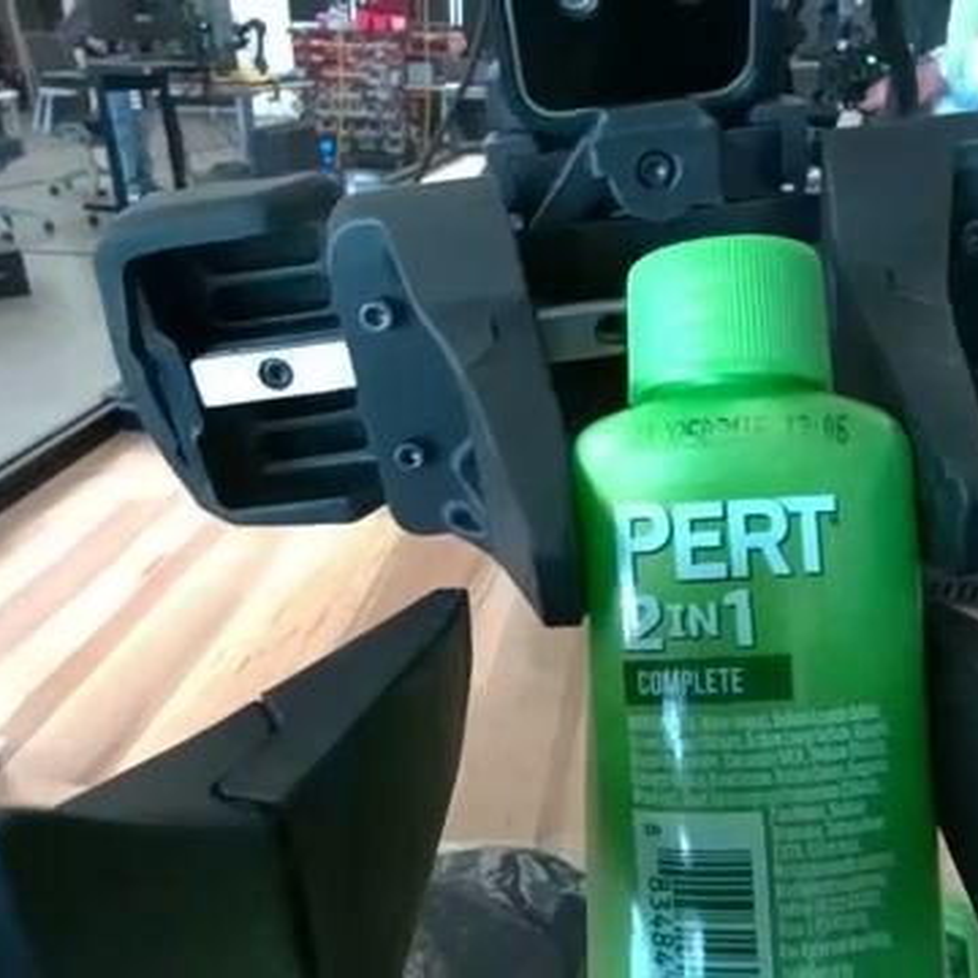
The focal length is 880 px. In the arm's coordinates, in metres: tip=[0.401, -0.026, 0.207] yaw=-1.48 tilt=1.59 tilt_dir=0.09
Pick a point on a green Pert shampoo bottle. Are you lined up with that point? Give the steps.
Green Pert shampoo bottle: at (756, 805)
Spot straight below the gripper: (684, 649)
Gap right in the picture ~ 0.005 m
Gap up in the picture ~ -0.027 m
Picture right, in the arm's axes = (cos(yaw), sin(yaw)) = (cos(-1.48), sin(-1.48)) = (0.091, -0.996)
Picture up, in the arm's axes = (-sin(yaw), cos(yaw)) = (0.996, 0.091)
Move = gap right * picture right + gap up * picture up = 0.005 * (0.091, -0.996) + (-0.027) * (0.996, 0.091) = (-0.026, -0.007) m
New position = tip + move = (0.401, -0.026) + (-0.026, -0.007) = (0.375, -0.033) m
Length of the move = sqrt((-0.026)**2 + (-0.007)**2) = 0.027 m
Lined up (within 0.02 m)? 0.027 >= 0.02, so no
